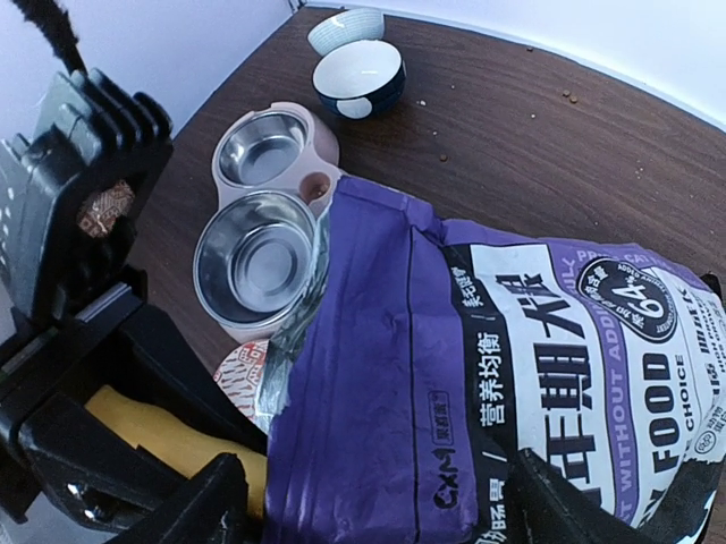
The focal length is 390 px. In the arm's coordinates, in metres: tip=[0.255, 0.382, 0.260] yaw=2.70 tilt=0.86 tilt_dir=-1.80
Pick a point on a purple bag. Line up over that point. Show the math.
Purple bag: at (467, 345)
Going straight down, the gripper lands at: (374, 475)
Error right in the image ≈ 0.026 m
Error up in the image ≈ 0.040 m
Image right, in the arm's axes = (cos(yaw), sin(yaw)) = (cos(2.70), sin(2.70)) = (-0.904, 0.427)
Image up, in the arm's axes = (-sin(yaw), cos(yaw)) = (-0.427, -0.904)
Move = error right × image right + error up × image up = 0.026 × (-0.904, 0.427) + 0.040 × (-0.427, -0.904) = (-0.041, -0.025) m
Target = tip + move = (0.255, 0.382) + (-0.041, -0.025) = (0.214, 0.357) m
Distance to move = √((-0.041)² + (-0.025)²) = 0.048 m
Lined up before moving (within 0.02 m)? 0.048 ≥ 0.02, so no
